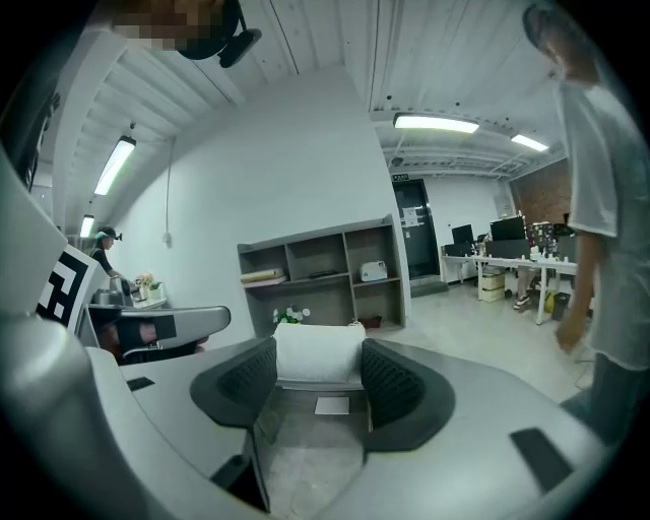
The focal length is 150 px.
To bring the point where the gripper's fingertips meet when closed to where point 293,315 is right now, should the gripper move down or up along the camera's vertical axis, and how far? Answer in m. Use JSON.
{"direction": "down", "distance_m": 0.234}

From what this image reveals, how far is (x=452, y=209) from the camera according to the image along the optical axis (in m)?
2.87

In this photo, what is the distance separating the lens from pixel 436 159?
8.014 ft

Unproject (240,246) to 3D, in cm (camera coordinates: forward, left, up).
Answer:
(83.2, 47.8, 9.9)

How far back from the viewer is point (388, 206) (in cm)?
80.3

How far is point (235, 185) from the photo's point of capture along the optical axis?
3.049ft

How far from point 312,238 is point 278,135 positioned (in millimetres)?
815

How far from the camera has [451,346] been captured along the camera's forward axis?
1201 mm

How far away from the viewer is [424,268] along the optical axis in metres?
3.21

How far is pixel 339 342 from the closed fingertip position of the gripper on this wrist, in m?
0.02

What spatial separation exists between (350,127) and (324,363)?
1206 mm

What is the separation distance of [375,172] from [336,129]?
1.321ft

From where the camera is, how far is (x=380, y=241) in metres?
0.82

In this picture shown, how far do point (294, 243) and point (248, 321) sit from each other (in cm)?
63.9

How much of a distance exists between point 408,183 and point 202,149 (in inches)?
153.94

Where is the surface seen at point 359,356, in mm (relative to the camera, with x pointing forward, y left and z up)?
(103, -28, -71)

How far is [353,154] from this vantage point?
811mm

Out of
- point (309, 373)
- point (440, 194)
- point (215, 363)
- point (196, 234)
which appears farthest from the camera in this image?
point (440, 194)

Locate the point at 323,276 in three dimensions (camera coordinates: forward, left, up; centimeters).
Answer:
(75.6, -0.7, -6.7)

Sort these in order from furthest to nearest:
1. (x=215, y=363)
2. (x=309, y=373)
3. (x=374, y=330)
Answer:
(x=374, y=330) → (x=309, y=373) → (x=215, y=363)

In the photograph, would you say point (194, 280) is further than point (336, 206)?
Yes

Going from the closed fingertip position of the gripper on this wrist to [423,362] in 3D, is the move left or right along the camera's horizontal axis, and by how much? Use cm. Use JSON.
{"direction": "right", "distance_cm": 5.9}

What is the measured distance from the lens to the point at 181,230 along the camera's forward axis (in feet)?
3.38

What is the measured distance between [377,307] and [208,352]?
88.6 centimetres

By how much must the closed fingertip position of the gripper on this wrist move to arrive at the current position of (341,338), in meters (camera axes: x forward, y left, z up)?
(0.002, -0.022, -0.004)

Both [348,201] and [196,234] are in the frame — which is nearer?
[348,201]

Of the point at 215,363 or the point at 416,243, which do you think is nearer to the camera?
the point at 215,363
